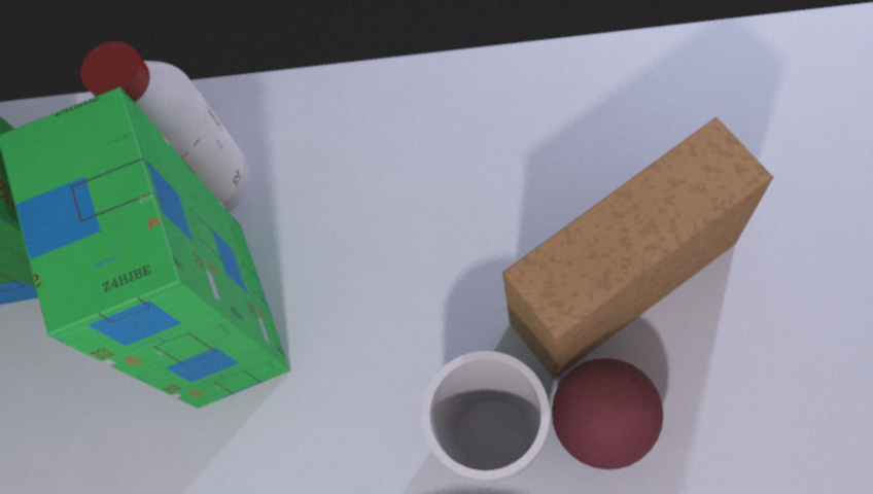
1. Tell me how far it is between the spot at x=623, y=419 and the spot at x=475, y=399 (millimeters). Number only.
91
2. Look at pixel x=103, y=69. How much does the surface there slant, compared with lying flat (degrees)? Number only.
0
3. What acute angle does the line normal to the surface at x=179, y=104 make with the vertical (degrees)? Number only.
62
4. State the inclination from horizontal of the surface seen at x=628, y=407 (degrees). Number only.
20
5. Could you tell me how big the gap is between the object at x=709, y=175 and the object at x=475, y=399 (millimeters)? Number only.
15
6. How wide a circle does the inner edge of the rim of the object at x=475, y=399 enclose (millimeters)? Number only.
54
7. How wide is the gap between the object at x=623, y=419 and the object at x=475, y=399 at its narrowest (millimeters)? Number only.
5
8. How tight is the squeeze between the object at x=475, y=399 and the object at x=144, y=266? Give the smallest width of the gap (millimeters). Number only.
92
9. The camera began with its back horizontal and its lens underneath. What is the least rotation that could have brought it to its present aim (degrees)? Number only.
20
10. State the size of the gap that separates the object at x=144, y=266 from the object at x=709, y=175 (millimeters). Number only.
130
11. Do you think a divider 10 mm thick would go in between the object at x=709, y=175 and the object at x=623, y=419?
no
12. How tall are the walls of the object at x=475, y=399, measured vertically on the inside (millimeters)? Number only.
76
